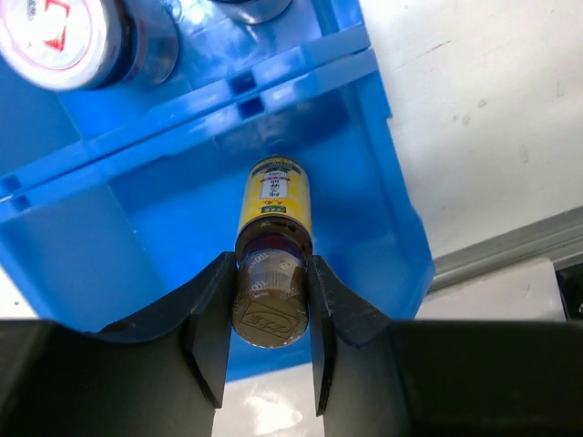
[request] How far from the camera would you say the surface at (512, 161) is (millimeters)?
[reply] 267 mm
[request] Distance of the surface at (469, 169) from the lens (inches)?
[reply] 11 in
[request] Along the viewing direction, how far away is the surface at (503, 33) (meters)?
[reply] 0.24 m
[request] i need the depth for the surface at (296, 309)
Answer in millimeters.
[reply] 124 mm
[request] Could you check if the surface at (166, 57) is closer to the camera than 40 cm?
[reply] yep
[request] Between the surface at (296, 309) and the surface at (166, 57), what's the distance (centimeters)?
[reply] 20 cm
